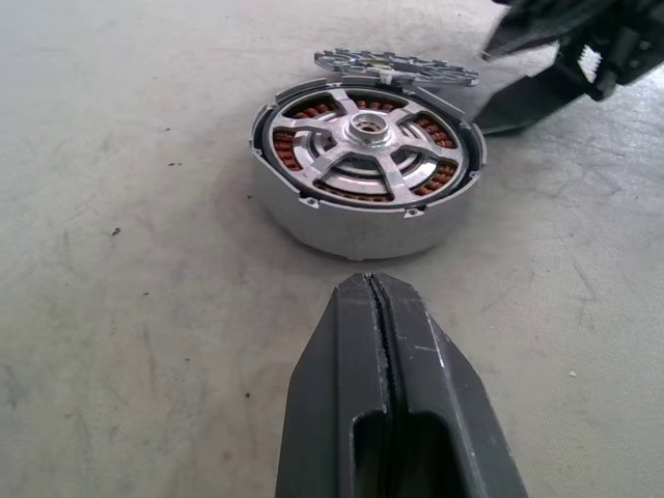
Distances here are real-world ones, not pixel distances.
**Question:** how far is it the spot at pixel (230,379) to the spot at pixel (614,396)
**Answer:** approx. 10.8 centimeters

**Question:** i need the depth for the motor housing @ (365,172)
**Answer:** approx. 15.2 centimeters

**Question:** depth of the spot at pixel (642,343)
**Answer:** approx. 12.4 centimeters

**Question:** So which is further, the spot at pixel (572,37) or the spot at pixel (230,379)?
**Answer:** the spot at pixel (572,37)

**Question:** Distance of the spot at pixel (614,396) from the lens?
**Answer:** approx. 11.2 centimeters

**Question:** Give me the depth of the spot at pixel (233,462).
**Answer:** approx. 9.7 centimeters

**Question:** Quick one: depth of the spot at pixel (451,324)?
**Answer:** approx. 12.6 centimeters

**Question:** Estimate depth: the spot at pixel (279,158).
**Answer:** approx. 15.3 centimeters

